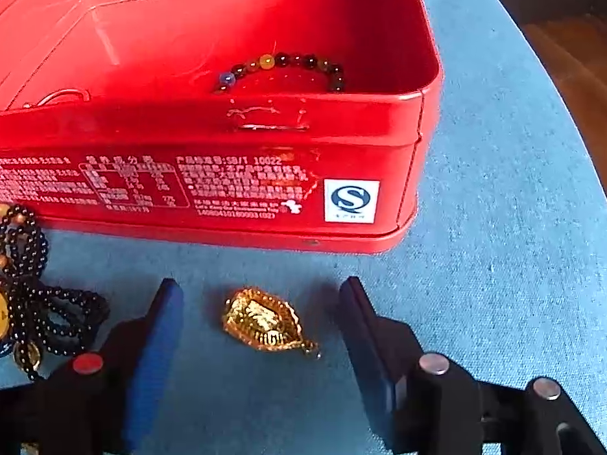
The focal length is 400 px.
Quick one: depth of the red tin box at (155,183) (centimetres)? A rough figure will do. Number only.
12

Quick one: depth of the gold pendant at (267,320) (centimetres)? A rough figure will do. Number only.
11

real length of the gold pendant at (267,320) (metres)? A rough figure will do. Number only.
0.03

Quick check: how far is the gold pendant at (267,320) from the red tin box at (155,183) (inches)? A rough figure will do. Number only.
2

